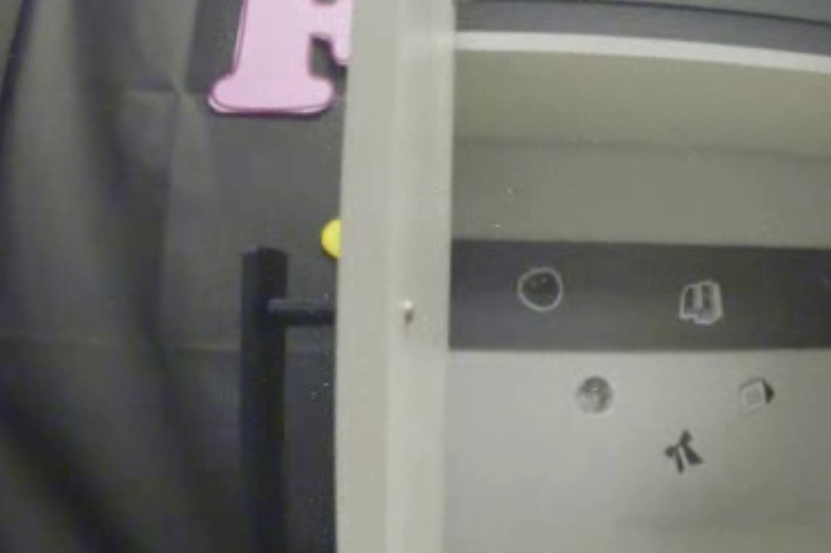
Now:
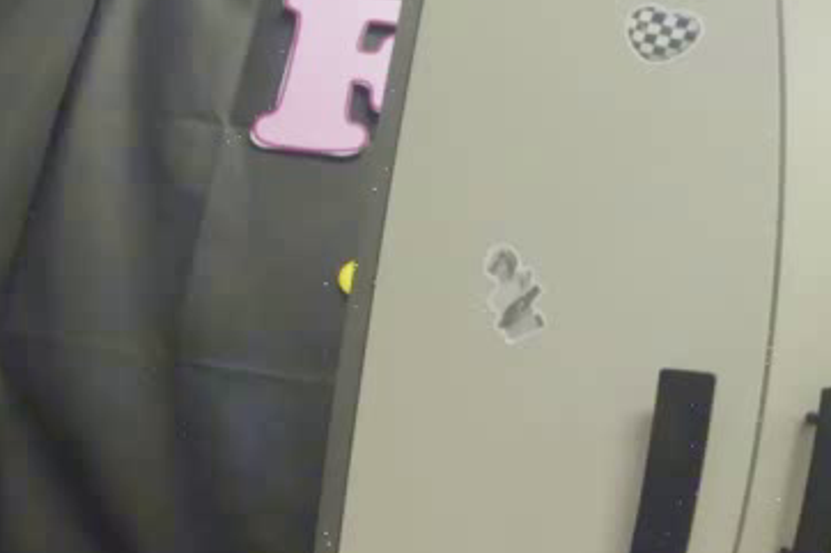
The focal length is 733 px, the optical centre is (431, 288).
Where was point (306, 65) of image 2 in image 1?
[260, 24]
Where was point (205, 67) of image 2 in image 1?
[152, 37]
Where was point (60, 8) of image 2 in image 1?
out of view
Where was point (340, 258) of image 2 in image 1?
[322, 219]
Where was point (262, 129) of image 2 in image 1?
[221, 94]
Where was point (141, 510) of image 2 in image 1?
[142, 511]
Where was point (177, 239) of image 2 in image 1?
[144, 219]
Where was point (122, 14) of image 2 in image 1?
out of view
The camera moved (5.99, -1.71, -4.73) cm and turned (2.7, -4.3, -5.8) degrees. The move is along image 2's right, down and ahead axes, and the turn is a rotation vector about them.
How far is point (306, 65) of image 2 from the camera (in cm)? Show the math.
Same point in image 1: (260, 24)
Lens distortion: too large to triangulate
Depth by eye: about 110.2 cm
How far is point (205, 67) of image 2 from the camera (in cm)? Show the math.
Same point in image 1: (152, 37)
Lens distortion: too large to triangulate
Depth by eye: about 109.0 cm
